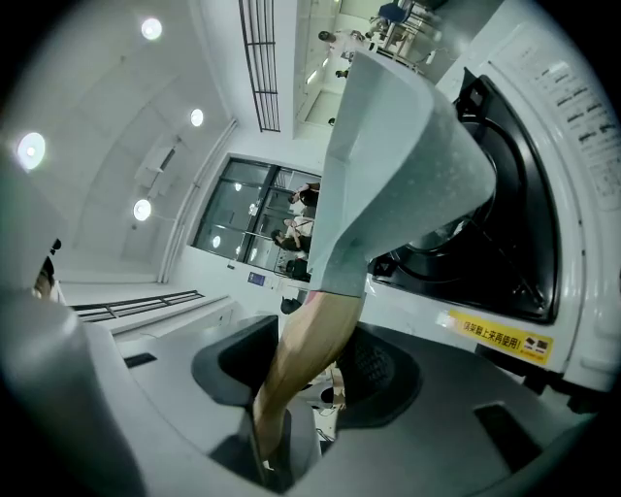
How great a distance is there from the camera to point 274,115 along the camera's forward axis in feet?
11.636

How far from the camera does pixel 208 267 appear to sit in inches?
141.68

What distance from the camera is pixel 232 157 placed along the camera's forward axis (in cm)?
422.0

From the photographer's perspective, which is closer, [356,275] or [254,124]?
[356,275]

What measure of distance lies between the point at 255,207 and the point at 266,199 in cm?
39.4

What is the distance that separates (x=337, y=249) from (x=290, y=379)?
0.074m

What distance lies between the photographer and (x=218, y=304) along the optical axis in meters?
3.166

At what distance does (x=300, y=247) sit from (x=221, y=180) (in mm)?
3913

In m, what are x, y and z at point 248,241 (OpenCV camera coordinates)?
(-1.725, -0.183, 3.976)

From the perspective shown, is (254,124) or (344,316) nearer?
(344,316)

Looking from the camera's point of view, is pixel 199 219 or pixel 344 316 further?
pixel 199 219

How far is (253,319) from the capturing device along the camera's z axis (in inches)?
3.09

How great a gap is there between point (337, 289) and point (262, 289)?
4.002 metres

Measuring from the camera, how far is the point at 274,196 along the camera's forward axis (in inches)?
166.38

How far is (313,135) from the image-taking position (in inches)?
165.67

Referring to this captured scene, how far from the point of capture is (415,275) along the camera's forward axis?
5.71 inches

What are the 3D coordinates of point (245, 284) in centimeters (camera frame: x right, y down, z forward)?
(-173.0, 99.0, 367.5)

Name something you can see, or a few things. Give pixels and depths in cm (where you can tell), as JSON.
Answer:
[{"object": "pan", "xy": [397, 175]}, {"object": "stove", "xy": [558, 223]}, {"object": "handle", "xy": [309, 354], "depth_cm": 6.5}]
